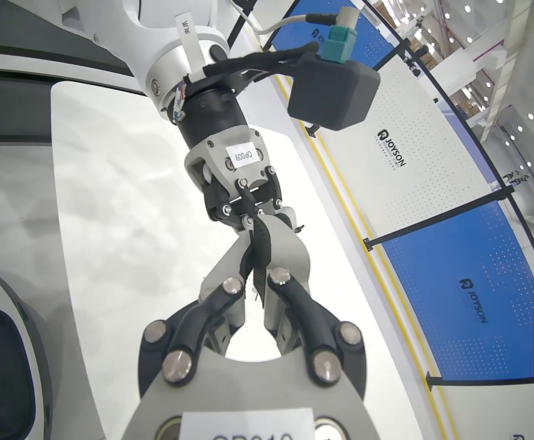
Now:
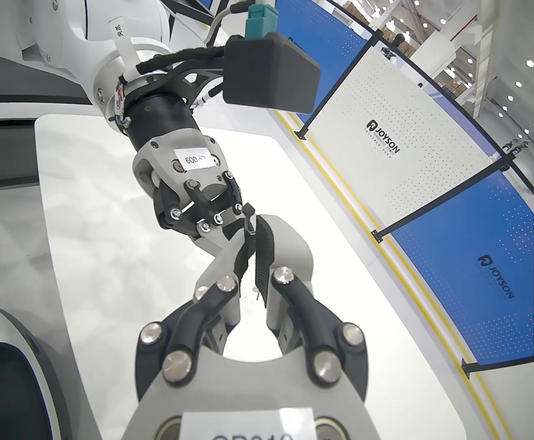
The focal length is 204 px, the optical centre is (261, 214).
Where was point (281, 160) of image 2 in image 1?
[292, 160]
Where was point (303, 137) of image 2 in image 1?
[313, 134]
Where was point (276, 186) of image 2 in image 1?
[285, 187]
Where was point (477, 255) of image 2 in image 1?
[459, 277]
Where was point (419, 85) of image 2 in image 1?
[435, 100]
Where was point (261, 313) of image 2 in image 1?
[257, 312]
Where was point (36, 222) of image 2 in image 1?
[35, 184]
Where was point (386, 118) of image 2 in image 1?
[398, 129]
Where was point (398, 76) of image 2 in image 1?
[415, 88]
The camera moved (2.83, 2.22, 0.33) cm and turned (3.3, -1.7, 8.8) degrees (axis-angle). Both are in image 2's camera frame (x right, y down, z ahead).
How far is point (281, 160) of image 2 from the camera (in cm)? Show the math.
Same point in image 1: (292, 160)
Lens distortion: small
Corrected for the turn = (292, 160) rotated by (-3.3, 1.7, -8.8) degrees = (290, 168)
Parallax in x = 290 - 281 = 9 px, too small to triangulate
Depth: about 59.8 cm
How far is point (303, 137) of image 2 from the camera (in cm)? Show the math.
Same point in image 1: (313, 134)
Lens distortion: small
Corrected for the turn = (313, 134) rotated by (-3.3, 1.7, -8.8) degrees = (306, 139)
Parallax in x = 306 - 303 = 3 px, too small to triangulate
Depth: about 187.4 cm
